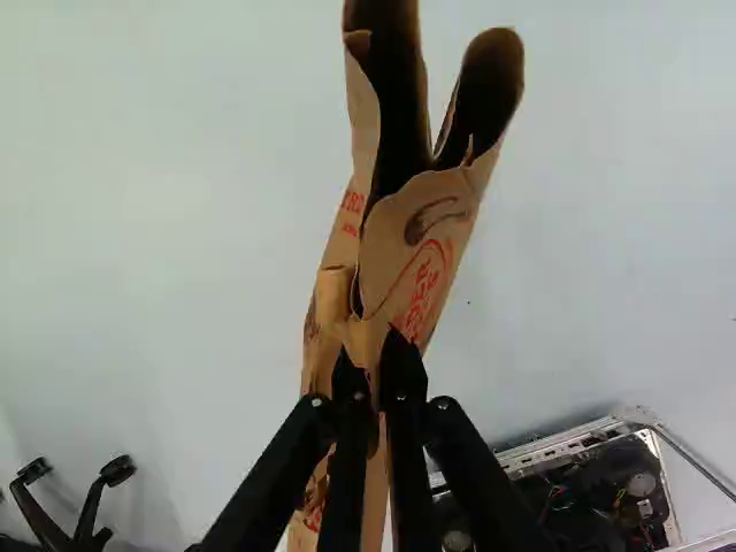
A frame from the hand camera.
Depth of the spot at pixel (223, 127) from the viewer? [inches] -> 23.8 in
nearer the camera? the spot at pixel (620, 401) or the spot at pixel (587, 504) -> the spot at pixel (587, 504)
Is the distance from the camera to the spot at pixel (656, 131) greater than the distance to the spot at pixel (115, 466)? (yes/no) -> no
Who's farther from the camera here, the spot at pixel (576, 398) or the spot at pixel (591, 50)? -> the spot at pixel (576, 398)
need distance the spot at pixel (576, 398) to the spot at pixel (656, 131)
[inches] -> 22.2 in
